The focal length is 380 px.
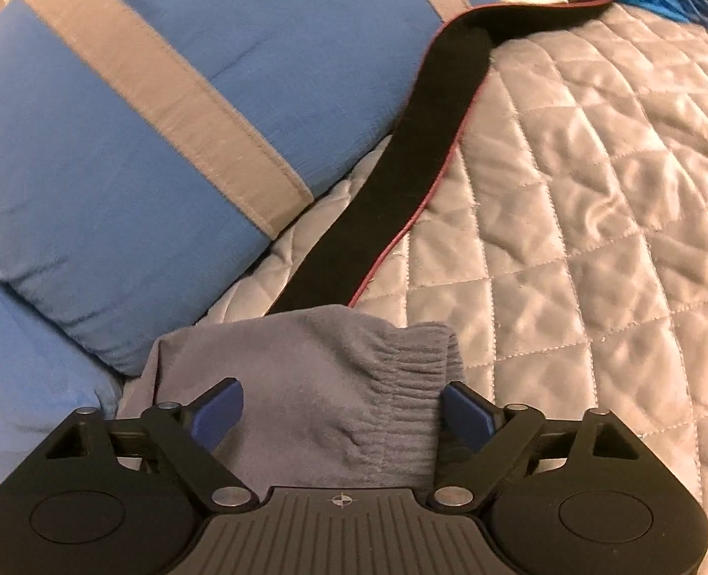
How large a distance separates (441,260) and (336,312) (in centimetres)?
6.8

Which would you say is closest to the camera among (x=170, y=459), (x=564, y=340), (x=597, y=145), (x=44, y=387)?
(x=170, y=459)

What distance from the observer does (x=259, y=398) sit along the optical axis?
0.198 m

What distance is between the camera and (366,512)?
0.052 m

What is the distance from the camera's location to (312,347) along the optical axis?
0.656ft

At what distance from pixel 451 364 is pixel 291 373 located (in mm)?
86

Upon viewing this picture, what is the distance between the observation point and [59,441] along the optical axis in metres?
0.062

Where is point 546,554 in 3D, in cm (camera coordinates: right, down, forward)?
(2.8, 3.8, 3.7)

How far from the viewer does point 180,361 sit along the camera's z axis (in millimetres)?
245

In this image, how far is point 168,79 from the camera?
0.666 feet

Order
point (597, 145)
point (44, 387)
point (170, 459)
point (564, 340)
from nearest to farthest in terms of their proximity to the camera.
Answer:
point (170, 459)
point (564, 340)
point (597, 145)
point (44, 387)

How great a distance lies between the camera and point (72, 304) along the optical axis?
23.0 centimetres

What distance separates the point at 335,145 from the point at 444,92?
0.303 ft

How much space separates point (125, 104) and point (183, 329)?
17.0cm

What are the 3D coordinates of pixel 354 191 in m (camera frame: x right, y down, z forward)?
(0.001, -0.073, 0.276)

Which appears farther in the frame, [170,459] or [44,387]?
[44,387]

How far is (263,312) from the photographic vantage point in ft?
0.828

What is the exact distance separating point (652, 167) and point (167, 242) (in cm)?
32.2

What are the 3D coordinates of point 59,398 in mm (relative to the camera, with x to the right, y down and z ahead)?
(-241, 90, 224)

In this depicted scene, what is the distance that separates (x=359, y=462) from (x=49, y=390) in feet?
0.853

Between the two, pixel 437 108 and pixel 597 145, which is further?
pixel 437 108

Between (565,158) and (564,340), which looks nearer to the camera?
(564,340)

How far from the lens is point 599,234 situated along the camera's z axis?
0.166 m
